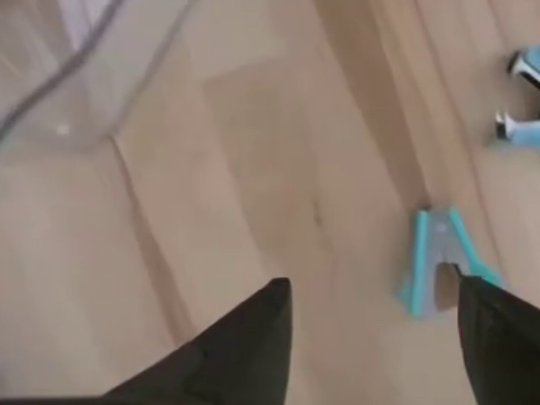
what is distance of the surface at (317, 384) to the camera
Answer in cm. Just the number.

25.3

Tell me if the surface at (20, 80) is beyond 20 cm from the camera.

yes

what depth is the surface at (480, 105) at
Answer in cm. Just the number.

24.2

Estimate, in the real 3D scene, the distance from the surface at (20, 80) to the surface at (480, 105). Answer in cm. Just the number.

22.6

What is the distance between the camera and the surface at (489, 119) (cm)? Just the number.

24.2

